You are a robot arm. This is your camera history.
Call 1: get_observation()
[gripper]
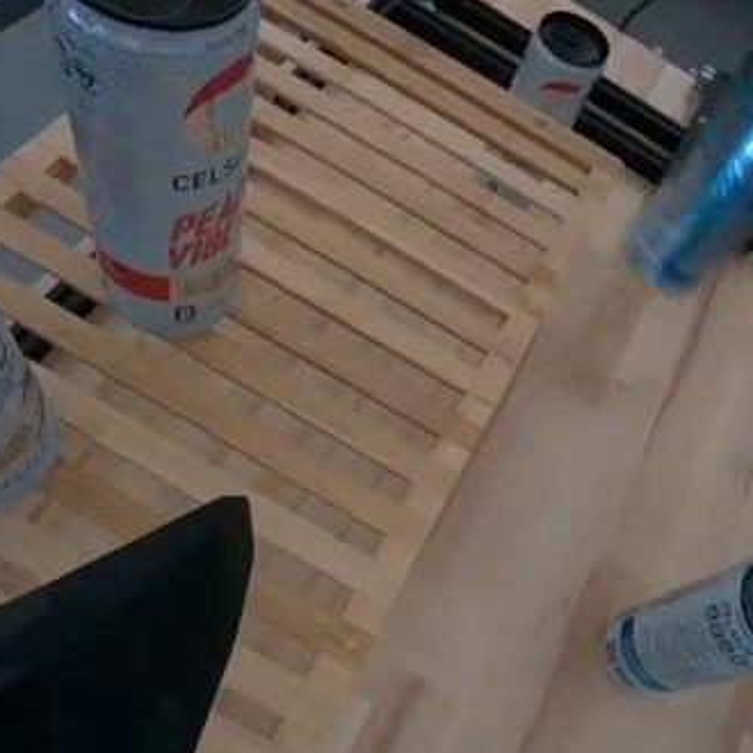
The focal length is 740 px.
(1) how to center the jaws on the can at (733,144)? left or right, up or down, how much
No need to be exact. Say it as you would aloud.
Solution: right: thirteen centimetres; up: six centimetres
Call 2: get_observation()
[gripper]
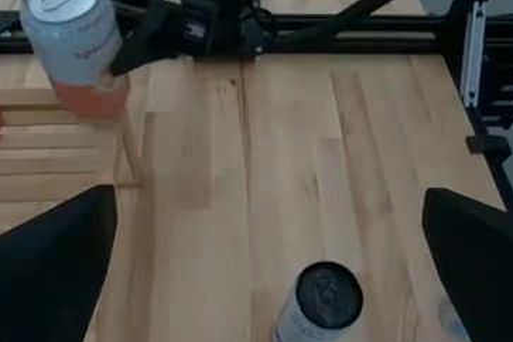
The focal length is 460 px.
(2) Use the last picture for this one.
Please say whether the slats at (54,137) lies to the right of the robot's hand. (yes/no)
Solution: no
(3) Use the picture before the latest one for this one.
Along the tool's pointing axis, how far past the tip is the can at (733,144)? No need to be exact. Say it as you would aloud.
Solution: thirty-one centimetres
